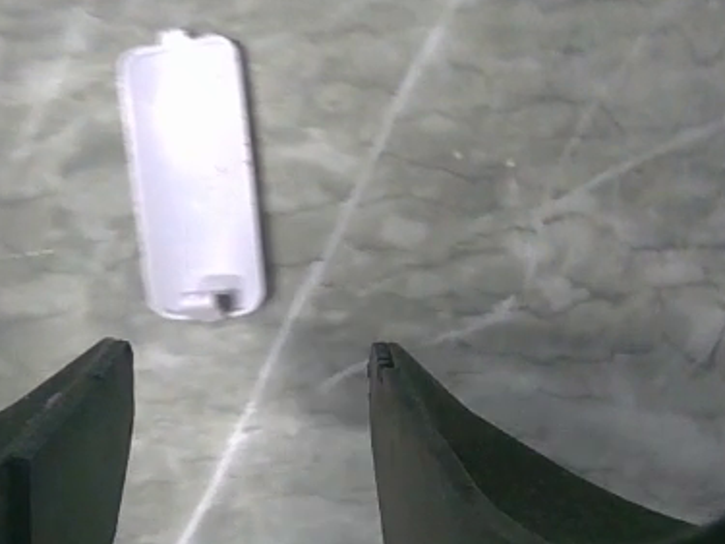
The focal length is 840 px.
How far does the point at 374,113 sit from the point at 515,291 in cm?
4.6

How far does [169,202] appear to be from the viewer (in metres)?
0.184

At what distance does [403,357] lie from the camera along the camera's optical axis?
0.132 metres

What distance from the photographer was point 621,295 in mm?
170

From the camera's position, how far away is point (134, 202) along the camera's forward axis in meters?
0.188

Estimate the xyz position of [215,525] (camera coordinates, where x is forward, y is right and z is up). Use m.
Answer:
(0.196, -0.035, -0.059)

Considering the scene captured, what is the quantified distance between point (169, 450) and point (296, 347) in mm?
41

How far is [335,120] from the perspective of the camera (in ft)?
0.578

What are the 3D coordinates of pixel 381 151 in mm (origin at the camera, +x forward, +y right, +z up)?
(175, 3, 25)

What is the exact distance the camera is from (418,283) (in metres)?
0.178

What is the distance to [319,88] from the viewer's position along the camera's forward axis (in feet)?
0.577

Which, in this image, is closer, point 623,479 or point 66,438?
point 66,438

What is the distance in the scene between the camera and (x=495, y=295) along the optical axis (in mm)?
175

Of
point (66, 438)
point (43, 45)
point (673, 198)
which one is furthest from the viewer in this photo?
point (43, 45)

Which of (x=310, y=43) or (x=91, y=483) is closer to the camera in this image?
(x=91, y=483)

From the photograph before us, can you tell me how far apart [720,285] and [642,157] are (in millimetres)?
28

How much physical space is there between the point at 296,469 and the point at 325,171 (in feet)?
0.220

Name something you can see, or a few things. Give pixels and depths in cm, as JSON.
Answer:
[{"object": "flat white cover", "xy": [194, 200], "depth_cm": 18.2}]
